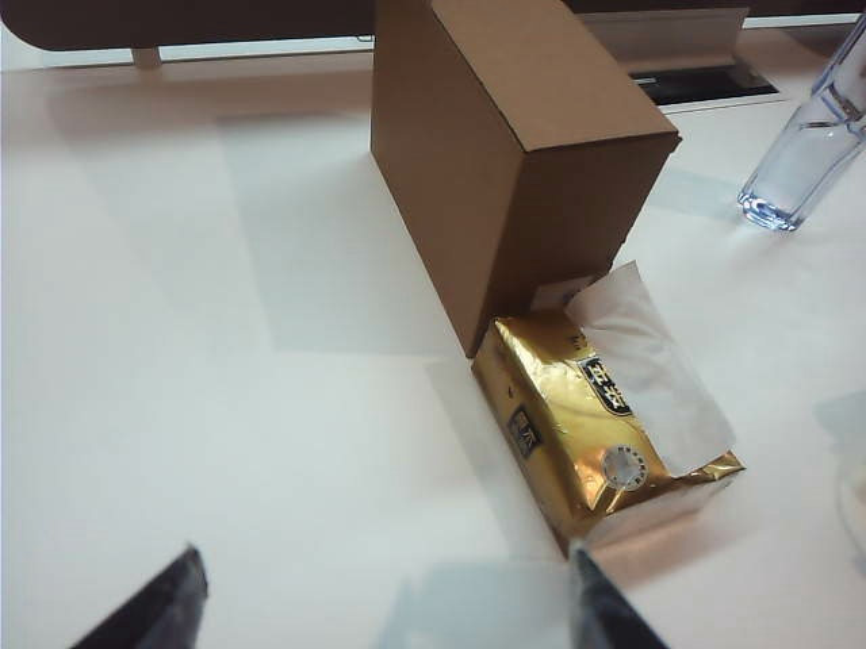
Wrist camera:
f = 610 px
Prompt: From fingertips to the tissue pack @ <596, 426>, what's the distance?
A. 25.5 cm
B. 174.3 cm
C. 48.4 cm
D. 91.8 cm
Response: A. 25.5 cm

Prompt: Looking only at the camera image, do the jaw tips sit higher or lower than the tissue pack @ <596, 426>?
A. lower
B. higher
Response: A. lower

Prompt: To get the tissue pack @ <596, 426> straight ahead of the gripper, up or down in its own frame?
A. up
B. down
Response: B. down

